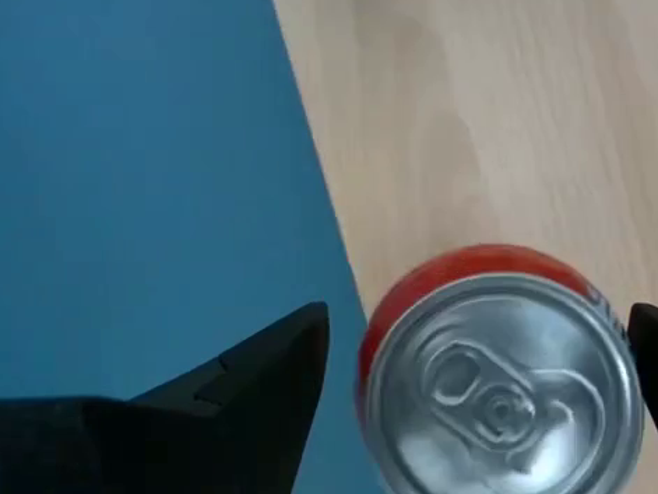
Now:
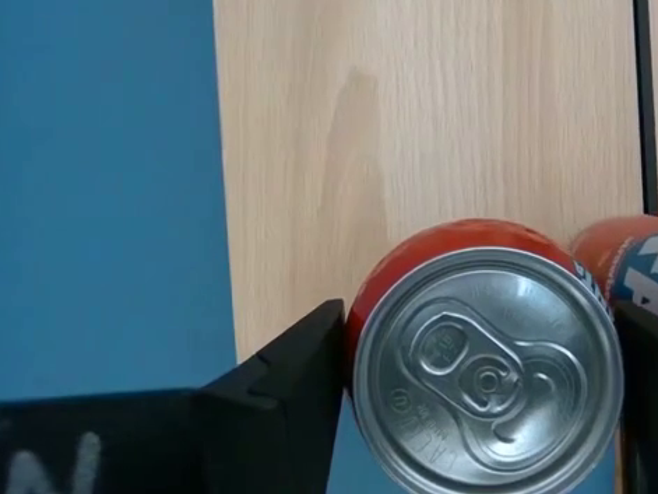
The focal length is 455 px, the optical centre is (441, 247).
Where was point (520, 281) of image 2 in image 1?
moved
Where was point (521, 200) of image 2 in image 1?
out of view
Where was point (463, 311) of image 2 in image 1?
moved
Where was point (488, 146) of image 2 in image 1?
hidden
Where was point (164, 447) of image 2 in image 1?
on the gripper
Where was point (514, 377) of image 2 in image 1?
moved
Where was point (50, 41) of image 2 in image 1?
[205, 315]
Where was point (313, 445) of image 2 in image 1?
on the gripper
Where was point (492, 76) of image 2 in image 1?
[633, 267]
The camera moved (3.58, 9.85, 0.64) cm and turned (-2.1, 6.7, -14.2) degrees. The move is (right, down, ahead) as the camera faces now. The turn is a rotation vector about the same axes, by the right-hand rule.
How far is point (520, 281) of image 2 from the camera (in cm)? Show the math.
Match in image 1: it moved, so can't triangulate
Depth by eye: about 8.7 cm
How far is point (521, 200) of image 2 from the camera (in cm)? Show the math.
Match in image 1: out of view, so can't triangulate
Depth by eye: about 21.2 cm
